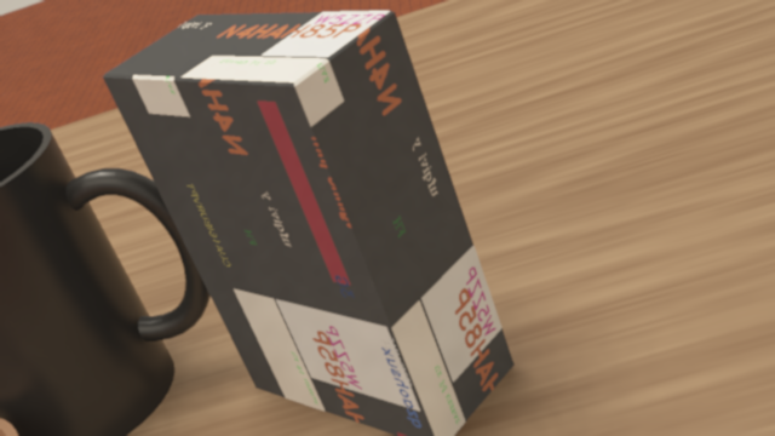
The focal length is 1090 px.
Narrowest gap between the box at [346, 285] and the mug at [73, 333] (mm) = 12
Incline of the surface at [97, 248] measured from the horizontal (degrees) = 90
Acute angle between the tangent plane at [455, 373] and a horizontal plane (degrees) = 90
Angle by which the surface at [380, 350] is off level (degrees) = 90
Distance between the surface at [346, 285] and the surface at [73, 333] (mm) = 120
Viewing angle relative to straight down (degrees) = 62
